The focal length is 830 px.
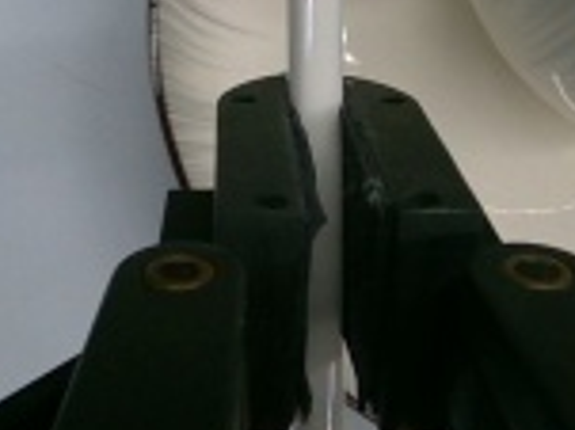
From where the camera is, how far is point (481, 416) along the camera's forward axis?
7.7cm

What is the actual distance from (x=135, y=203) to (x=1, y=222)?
2.9 centimetres

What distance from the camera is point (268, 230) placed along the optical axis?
7.9cm

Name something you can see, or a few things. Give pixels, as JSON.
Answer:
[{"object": "white plate", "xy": [287, 17]}]

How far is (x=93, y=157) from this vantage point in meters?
0.182

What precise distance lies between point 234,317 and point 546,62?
104mm

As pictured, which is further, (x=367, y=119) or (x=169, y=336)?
(x=367, y=119)

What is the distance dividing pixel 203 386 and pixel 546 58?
0.111 metres

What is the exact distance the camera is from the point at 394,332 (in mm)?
83

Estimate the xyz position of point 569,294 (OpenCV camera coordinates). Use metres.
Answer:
(0.024, 0.007, 0.073)

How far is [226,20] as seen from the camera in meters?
0.179

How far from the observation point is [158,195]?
0.184 metres

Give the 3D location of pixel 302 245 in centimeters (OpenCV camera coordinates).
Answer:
(0.1, 0.3, 8.1)

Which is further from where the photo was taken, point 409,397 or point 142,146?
point 142,146

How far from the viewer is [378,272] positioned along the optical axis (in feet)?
0.271

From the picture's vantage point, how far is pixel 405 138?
9.4 cm

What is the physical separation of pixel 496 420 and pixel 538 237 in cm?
12.8

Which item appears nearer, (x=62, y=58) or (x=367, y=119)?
(x=367, y=119)
